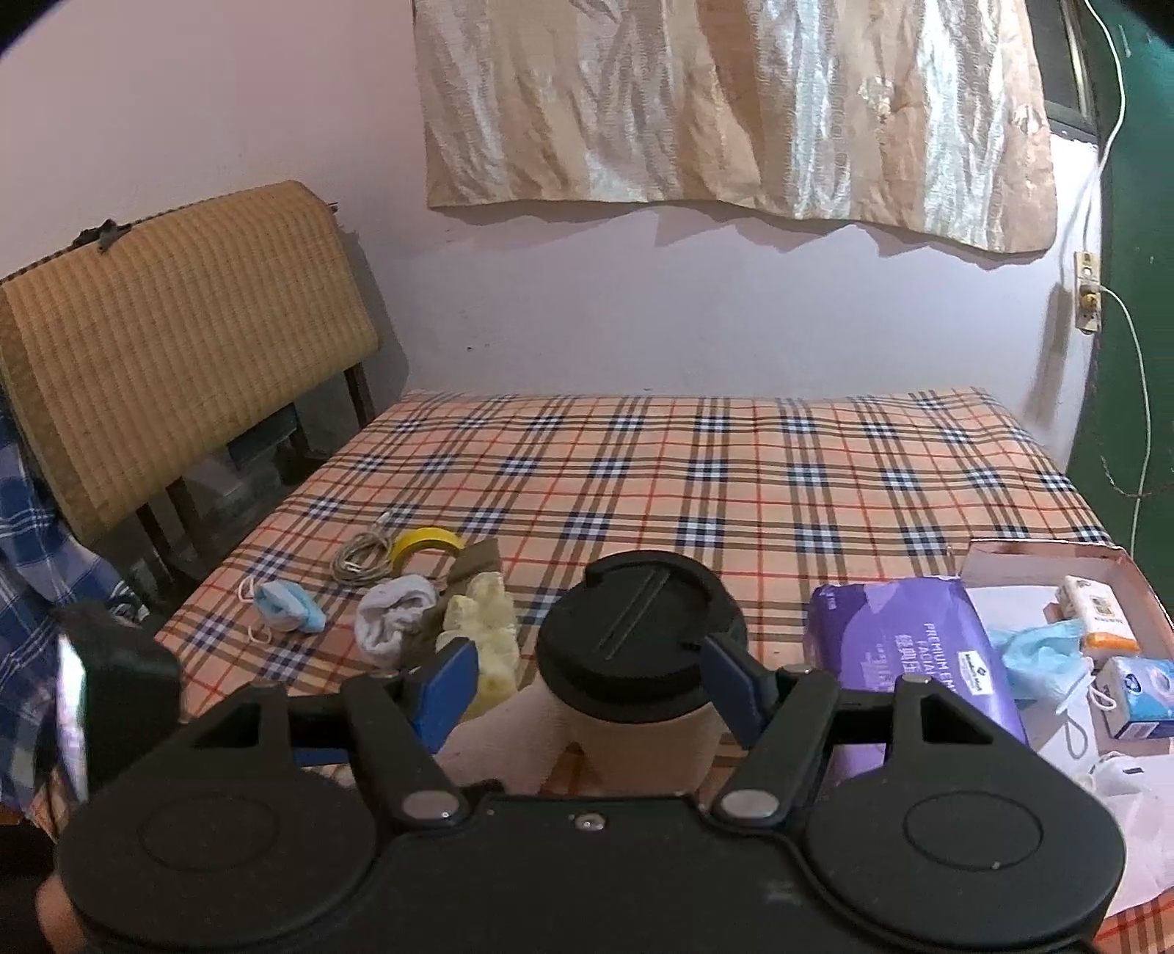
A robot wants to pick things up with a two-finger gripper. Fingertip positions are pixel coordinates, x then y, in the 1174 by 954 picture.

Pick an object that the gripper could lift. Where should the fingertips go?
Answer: [[255, 639], [321, 589]]

